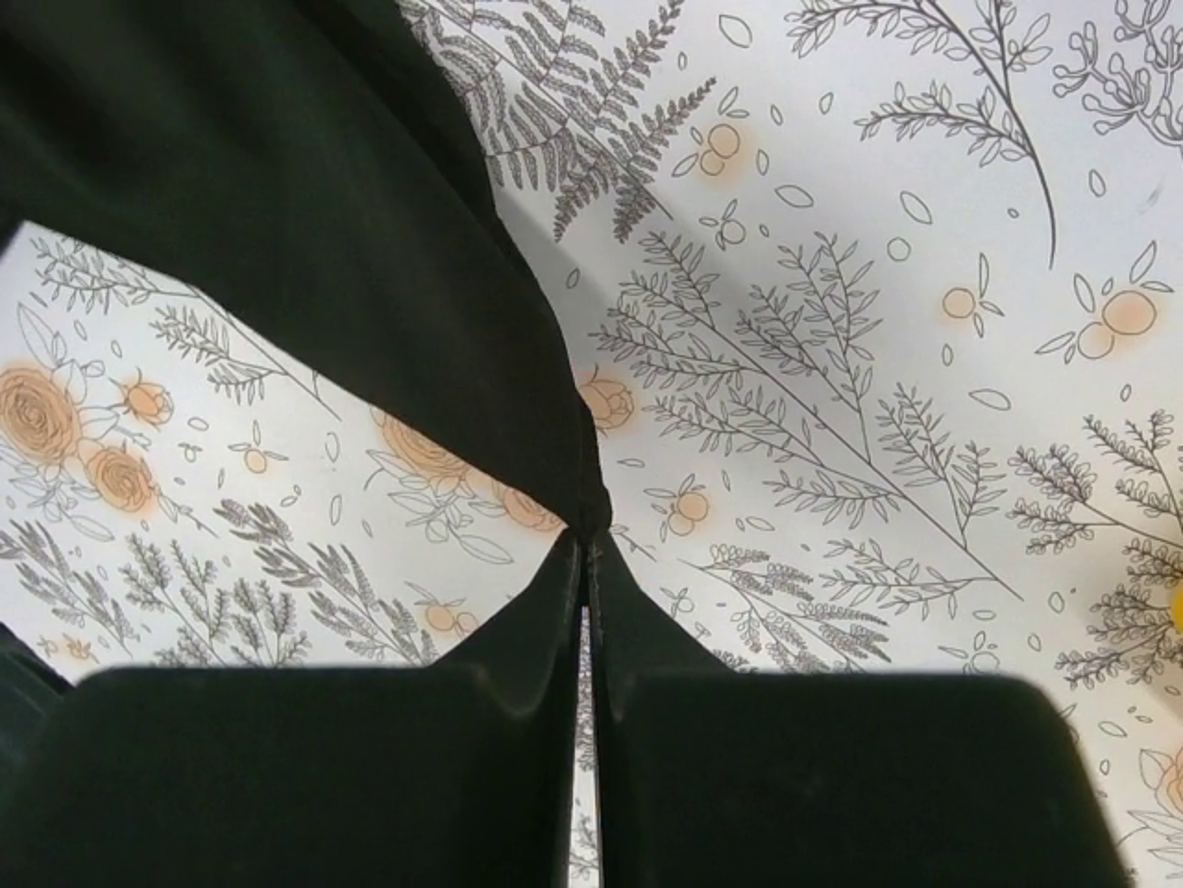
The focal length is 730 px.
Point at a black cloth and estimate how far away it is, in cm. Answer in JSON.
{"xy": [268, 152], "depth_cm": 21.7}
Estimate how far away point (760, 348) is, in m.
0.215
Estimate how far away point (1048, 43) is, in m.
0.175
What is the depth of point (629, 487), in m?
0.238
